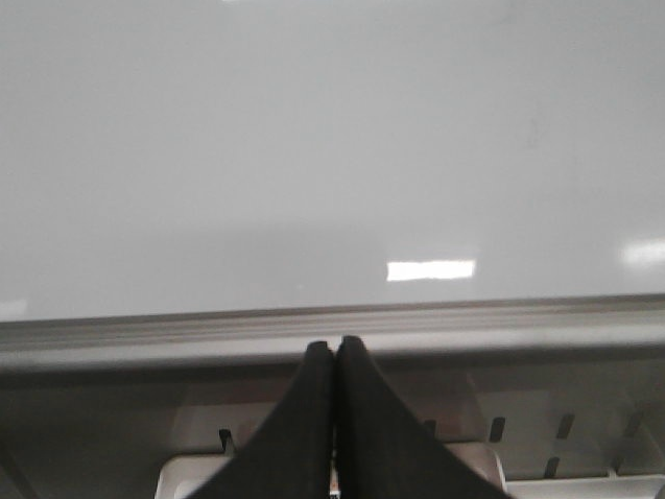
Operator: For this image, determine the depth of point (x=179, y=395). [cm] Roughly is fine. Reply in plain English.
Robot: Point (x=179, y=395) appears at a camera distance of 24 cm.
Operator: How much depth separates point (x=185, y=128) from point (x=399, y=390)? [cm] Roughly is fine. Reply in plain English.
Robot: The distance from the camera to point (x=399, y=390) exceeds that to point (x=185, y=128) by 5 cm.
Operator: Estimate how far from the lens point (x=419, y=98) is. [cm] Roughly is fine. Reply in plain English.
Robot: The distance between the lens and point (x=419, y=98) is 20 cm.
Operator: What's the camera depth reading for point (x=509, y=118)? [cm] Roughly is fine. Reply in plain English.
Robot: From the lens, point (x=509, y=118) is about 20 cm away.
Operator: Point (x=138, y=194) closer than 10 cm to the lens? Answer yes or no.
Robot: No.
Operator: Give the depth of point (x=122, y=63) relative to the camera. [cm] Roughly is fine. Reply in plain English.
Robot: The range from the camera to point (x=122, y=63) is 21 cm.
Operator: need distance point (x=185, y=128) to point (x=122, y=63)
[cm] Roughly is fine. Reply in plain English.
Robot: The actual distance between point (x=185, y=128) and point (x=122, y=63) is close to 4 cm.
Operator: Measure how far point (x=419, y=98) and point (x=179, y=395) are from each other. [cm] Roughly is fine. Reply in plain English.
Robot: As the crow flies, point (x=419, y=98) to point (x=179, y=395) is 17 cm.
